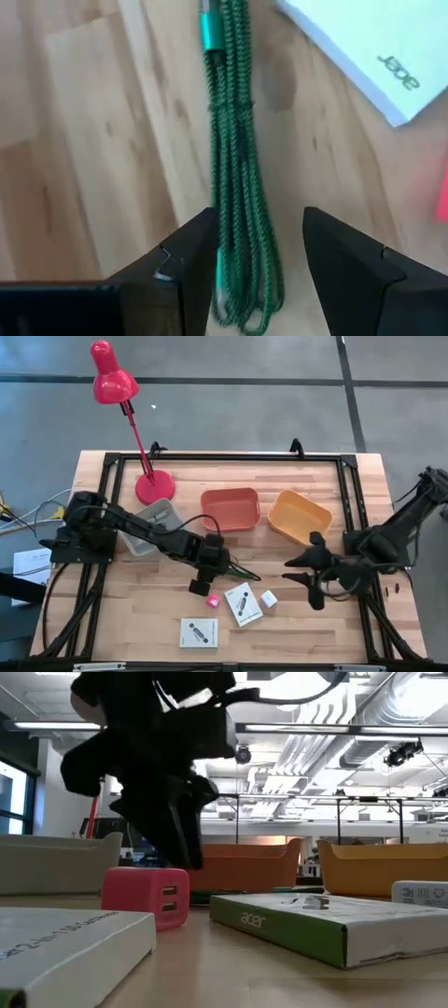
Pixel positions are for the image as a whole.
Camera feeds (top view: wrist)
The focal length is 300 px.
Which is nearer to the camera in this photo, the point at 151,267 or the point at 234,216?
the point at 151,267

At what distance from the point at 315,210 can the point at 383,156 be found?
0.058 meters

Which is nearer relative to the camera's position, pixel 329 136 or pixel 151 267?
pixel 151 267

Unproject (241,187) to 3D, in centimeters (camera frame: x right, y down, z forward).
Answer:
(0.8, 0.9, 13.7)

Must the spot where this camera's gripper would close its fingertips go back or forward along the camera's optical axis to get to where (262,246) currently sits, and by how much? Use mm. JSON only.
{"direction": "forward", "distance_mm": 26}

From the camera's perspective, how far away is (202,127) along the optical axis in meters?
0.146

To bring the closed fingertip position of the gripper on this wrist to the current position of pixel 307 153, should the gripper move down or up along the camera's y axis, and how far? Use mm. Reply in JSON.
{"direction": "up", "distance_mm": 27}

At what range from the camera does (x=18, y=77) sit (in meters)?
0.160

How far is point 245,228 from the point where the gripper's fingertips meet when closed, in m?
0.029

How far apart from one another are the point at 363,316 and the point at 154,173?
0.363 ft

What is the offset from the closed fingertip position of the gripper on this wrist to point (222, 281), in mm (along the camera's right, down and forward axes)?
(-16, 31, 27)

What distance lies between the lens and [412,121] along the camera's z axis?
13.4 cm

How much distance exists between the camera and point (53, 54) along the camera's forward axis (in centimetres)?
15.8

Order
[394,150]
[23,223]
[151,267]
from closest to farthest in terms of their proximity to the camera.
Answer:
[151,267], [394,150], [23,223]

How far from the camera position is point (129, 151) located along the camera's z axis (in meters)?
0.150

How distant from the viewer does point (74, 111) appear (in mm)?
155

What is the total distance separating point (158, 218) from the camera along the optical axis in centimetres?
14.7

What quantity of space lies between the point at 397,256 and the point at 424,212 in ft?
0.273

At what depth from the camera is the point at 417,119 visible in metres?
0.134

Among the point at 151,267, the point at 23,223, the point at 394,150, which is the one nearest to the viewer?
the point at 151,267

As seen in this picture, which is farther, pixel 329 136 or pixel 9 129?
pixel 9 129

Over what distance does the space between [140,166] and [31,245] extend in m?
0.068

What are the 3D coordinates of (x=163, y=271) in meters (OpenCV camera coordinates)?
(-0.013, 0.022, 0.064)

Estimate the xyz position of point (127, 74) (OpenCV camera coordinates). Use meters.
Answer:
(-0.048, -0.046, 0.153)

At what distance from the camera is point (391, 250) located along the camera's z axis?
69 mm

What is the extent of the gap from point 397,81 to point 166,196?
4.52 inches

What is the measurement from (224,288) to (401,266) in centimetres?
8.9
